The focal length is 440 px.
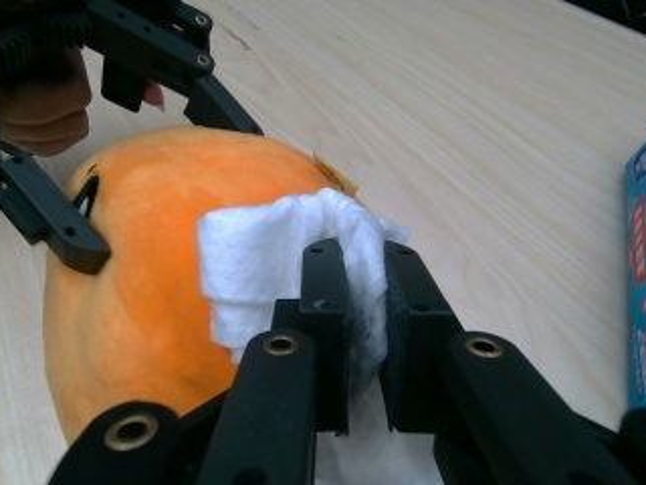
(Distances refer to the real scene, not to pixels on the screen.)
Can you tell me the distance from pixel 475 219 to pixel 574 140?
0.391ft

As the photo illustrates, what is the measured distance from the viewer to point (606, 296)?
0.232 m

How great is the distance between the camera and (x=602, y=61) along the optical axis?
15.44 inches

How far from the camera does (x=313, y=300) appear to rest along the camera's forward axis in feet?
0.245

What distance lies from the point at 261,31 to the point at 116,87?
24.8 centimetres

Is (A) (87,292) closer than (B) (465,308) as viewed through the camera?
Yes

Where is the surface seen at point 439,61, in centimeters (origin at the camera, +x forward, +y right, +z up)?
(38.2, 10.0, 15.7)

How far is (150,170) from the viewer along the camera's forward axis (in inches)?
4.81

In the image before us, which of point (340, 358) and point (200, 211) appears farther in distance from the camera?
point (200, 211)

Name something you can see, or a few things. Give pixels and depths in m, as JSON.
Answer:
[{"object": "orange plush toy", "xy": [148, 294], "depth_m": 0.103}, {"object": "folded white wipe", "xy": [277, 265], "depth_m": 0.093}]

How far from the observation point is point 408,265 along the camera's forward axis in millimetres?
89

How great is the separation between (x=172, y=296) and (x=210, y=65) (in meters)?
0.110

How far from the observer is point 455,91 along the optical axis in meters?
0.352

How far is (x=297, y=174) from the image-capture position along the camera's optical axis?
120 mm

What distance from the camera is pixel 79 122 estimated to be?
0.201 metres

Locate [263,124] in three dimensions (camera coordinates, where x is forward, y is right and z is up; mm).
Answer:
(314, -43, 85)

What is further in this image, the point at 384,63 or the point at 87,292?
the point at 384,63
